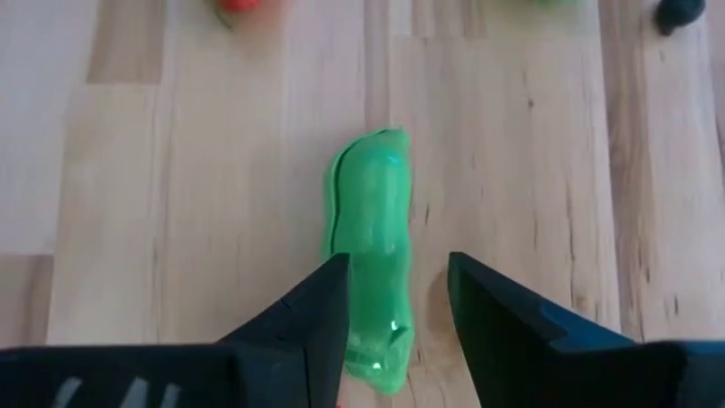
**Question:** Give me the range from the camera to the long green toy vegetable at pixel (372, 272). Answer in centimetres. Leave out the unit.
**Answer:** 11.4

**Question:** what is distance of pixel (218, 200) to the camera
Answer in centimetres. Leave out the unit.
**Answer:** 14.5

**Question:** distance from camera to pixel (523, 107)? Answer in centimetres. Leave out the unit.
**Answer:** 14.9

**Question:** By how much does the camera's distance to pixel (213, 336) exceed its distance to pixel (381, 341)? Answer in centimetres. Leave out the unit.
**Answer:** 2.9

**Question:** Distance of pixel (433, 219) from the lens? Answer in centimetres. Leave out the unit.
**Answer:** 14.4

